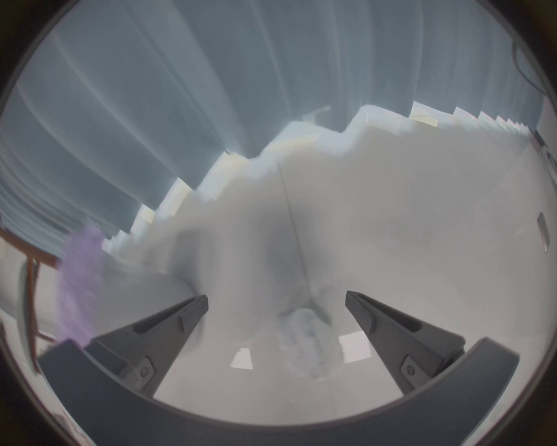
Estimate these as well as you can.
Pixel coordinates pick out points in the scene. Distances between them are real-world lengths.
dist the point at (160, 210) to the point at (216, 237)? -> about 33.4 centimetres
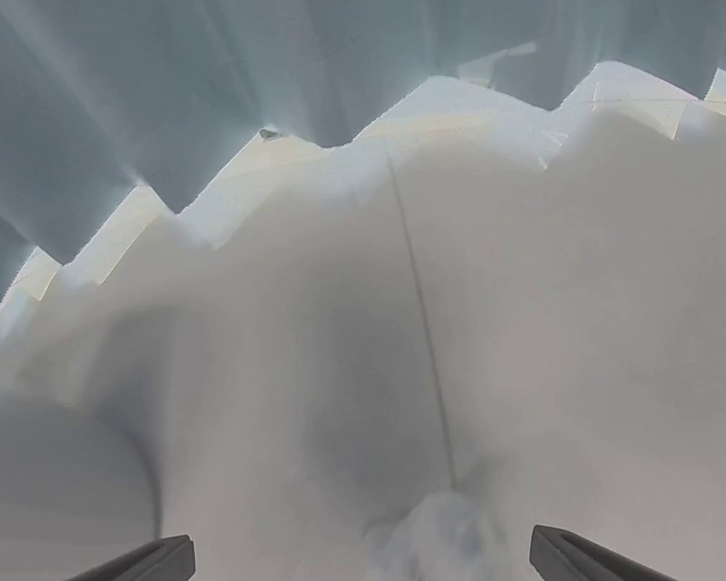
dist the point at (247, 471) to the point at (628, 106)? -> about 53.8 centimetres
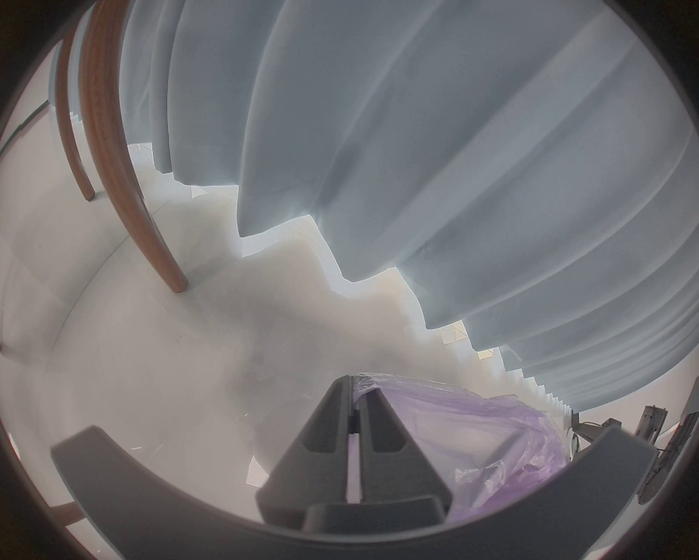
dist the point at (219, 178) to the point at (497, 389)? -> about 95.2 centimetres
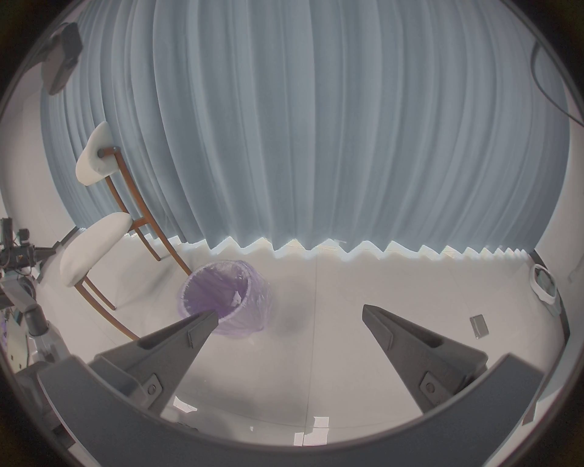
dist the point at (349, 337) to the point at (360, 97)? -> about 83.3 centimetres
